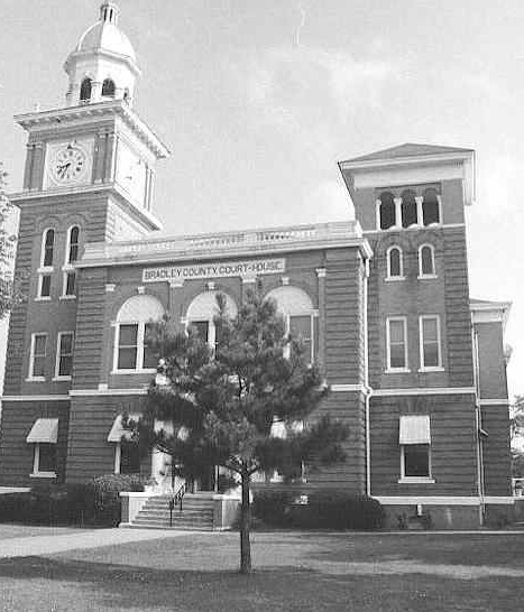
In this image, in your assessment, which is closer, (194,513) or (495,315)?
(194,513)

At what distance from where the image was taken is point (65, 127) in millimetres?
40774

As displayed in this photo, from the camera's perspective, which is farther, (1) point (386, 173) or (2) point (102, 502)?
(1) point (386, 173)

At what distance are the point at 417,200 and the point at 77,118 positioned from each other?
1778 cm

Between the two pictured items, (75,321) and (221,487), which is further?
(75,321)

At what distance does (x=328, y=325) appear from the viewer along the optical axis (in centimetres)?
3239

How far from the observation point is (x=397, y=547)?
21.2 meters

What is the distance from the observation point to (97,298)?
117ft

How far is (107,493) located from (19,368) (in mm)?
10418

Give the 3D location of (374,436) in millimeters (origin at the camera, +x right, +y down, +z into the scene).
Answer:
(4635, 5399, 32898)

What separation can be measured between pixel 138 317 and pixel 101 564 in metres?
19.0

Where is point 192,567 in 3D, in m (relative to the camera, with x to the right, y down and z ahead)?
(-1.44, 5.44, 16.54)

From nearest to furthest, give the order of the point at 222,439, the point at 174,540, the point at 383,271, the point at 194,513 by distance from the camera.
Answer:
the point at 222,439
the point at 174,540
the point at 194,513
the point at 383,271

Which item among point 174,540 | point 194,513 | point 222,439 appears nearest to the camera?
point 222,439

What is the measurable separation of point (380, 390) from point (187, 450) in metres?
18.4

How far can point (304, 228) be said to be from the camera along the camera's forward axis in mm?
34179

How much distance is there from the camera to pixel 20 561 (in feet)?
56.3

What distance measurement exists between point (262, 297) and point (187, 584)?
615cm

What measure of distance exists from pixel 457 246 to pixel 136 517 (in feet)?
57.4

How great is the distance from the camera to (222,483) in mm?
16674

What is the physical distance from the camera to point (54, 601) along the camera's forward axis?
465 inches

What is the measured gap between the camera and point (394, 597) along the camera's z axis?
12537 millimetres

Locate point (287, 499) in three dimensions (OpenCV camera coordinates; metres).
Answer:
(0.79, 5.90, 24.26)
